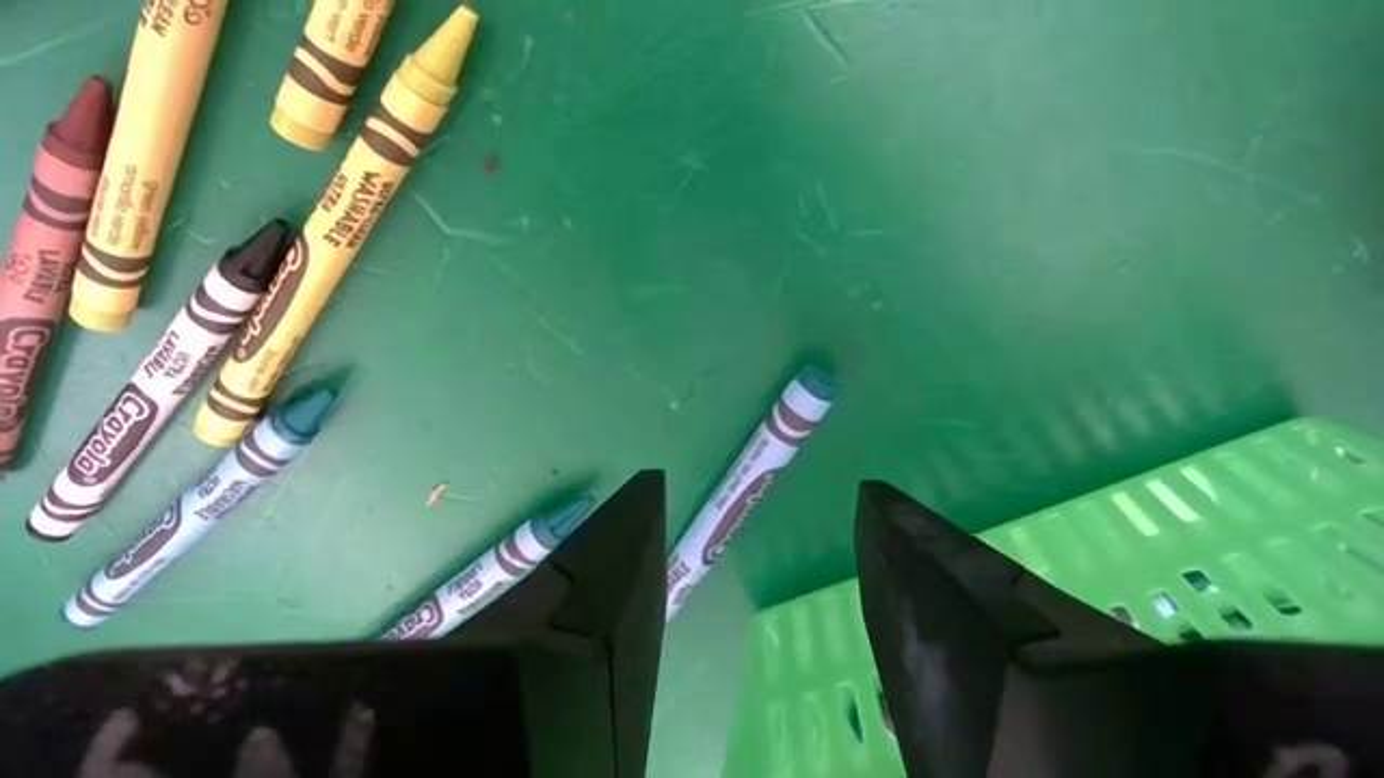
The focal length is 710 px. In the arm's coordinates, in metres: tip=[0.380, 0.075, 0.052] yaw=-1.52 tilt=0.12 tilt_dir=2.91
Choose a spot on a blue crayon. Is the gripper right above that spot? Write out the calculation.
Blue crayon: pixel (747, 487)
Going straight down, the gripper lands at: (756, 426)
Offset right in the picture ≈ -0.001 m
Offset up in the picture ≈ -0.013 m
Picture right, in the arm's axes = (cos(yaw), sin(yaw)) = (cos(-1.52), sin(-1.52)) = (0.051, -0.999)
Picture up, in the arm's axes = (-sin(yaw), cos(yaw)) = (0.999, 0.051)
Move = offset right * picture right + offset up * picture up = -0.001 * (0.051, -0.999) + (-0.013) * (0.999, 0.051) = (-0.013, 0.000) m
Target = tip + move = (0.380, 0.075) + (-0.013, 0.000) = (0.367, 0.075) m
Distance to move = sqrt((-0.013)^2 + 0.000^2) = 0.013 m
Lined up (within 0.02 m)? 0.013 < 0.02, so yes
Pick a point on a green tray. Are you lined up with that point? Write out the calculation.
Green tray: pixel (1125, 565)
Going straight down, the gripper lands at: (756, 426)
Offset right in the picture ≈ 0.068 m
Offset up in the picture ≈ -0.020 m
Picture right, in the arm's axes = (cos(yaw), sin(yaw)) = (cos(-1.52), sin(-1.52)) = (0.051, -0.999)
Picture up, in the arm's axes = (-sin(yaw), cos(yaw)) = (0.999, 0.051)
Move = offset right * picture right + offset up * picture up = 0.068 * (0.051, -0.999) + (-0.020) * (0.999, 0.051) = (-0.017, -0.069) m
Target = tip + move = (0.380, 0.075) + (-0.017, -0.069) = (0.363, 0.006) m
Distance to move = sqrt((-0.017)^2 + (-0.069)^2) = 0.071 m
Lined up (within 0.02 m)? 0.071 >= 0.02, so no
